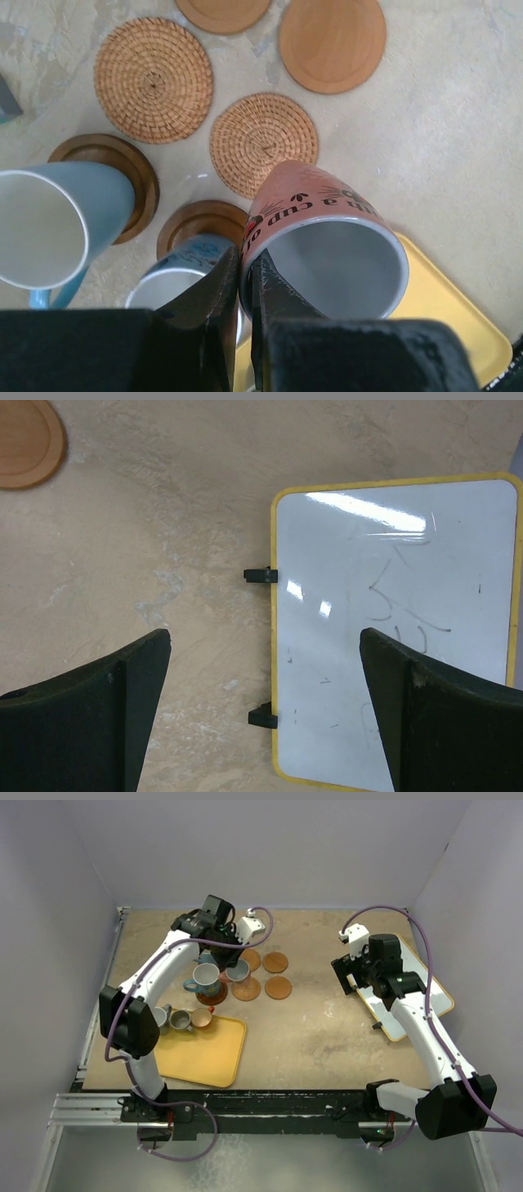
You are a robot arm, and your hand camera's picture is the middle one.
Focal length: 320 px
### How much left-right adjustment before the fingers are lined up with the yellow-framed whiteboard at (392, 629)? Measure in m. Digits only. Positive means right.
+0.116

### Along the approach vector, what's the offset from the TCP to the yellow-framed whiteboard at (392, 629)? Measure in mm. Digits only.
81

